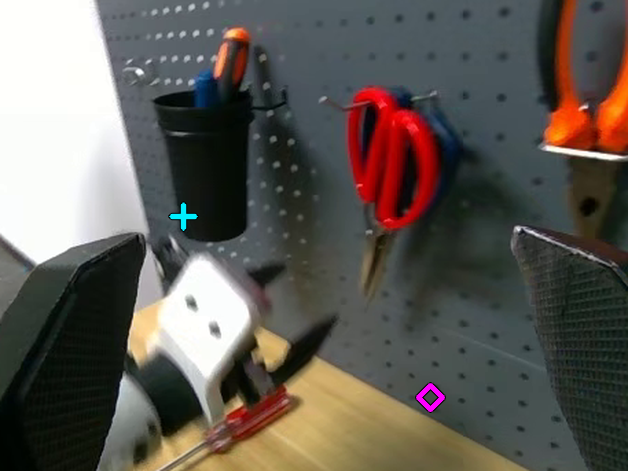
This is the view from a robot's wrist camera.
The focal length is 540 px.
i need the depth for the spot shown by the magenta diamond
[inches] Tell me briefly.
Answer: Approximately 18.9 inches.
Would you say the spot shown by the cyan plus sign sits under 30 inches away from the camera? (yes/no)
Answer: Yes.
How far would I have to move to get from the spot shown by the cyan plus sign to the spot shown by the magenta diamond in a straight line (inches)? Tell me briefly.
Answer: Estimated: 10.5 inches.
